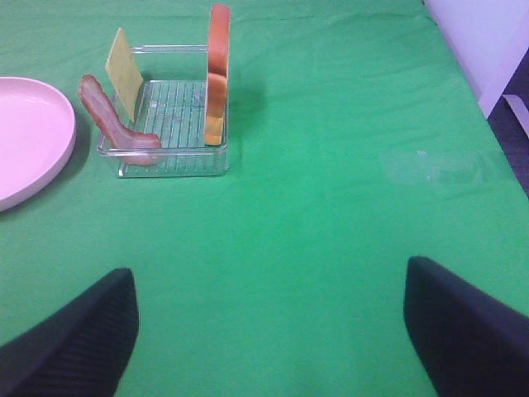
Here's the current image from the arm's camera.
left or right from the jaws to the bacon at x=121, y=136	left
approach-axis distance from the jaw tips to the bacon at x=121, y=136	0.338 m
